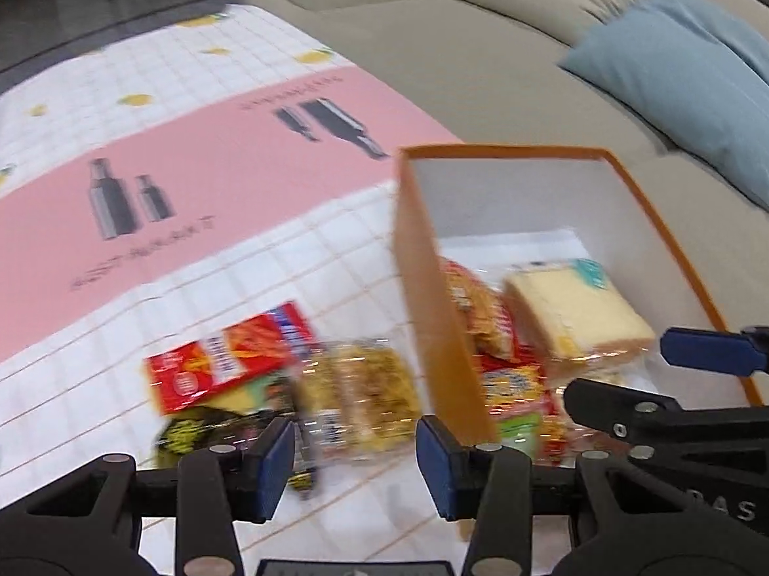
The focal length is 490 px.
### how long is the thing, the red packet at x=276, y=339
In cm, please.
14.1 cm.

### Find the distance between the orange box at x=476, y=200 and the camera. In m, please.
0.440 m.

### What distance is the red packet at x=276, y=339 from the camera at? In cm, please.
39.9 cm.

